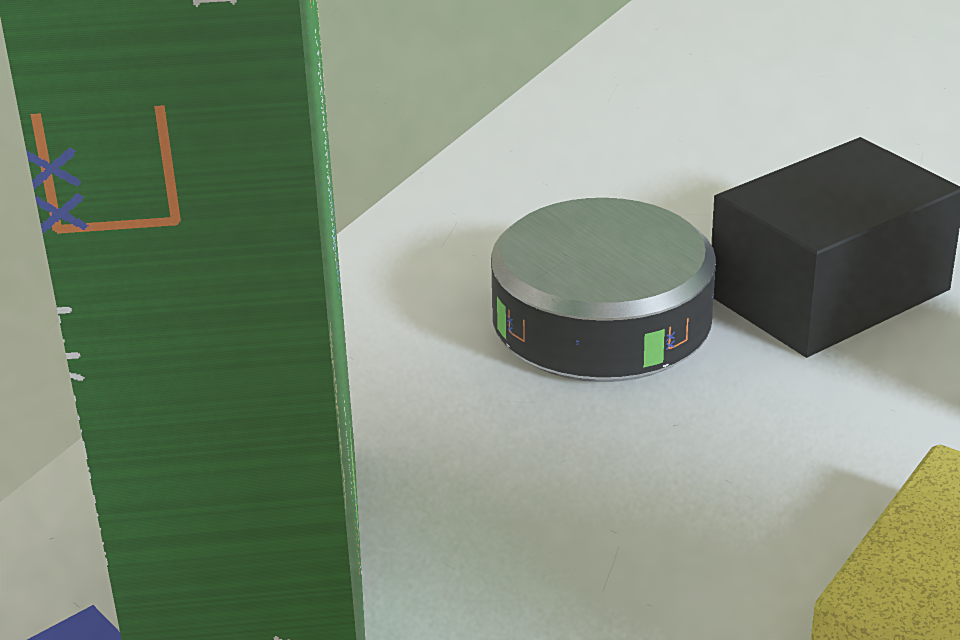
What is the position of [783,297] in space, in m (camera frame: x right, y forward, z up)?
(0.114, 0.634, 0.008)

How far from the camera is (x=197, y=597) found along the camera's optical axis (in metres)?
0.368

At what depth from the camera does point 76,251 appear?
0.318 meters

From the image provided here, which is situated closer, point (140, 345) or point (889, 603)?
point (140, 345)

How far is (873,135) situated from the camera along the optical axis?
0.785 meters

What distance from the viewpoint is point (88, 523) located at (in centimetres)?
56.6

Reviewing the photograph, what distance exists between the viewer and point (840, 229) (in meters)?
0.622

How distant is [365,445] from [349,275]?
0.115m

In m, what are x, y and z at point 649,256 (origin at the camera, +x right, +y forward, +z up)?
(0.063, 0.633, 0.024)

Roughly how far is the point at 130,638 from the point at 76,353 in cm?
7.6

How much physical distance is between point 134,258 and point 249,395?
0.126 ft

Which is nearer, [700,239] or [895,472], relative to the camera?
[895,472]

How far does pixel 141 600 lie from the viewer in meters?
0.367

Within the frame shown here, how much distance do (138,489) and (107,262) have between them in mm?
55

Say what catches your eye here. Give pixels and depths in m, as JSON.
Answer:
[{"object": "box", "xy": [834, 244], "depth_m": 0.614}]

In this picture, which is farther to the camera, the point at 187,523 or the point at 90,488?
the point at 90,488

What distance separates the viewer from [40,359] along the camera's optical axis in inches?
89.28

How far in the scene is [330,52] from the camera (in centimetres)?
306.8
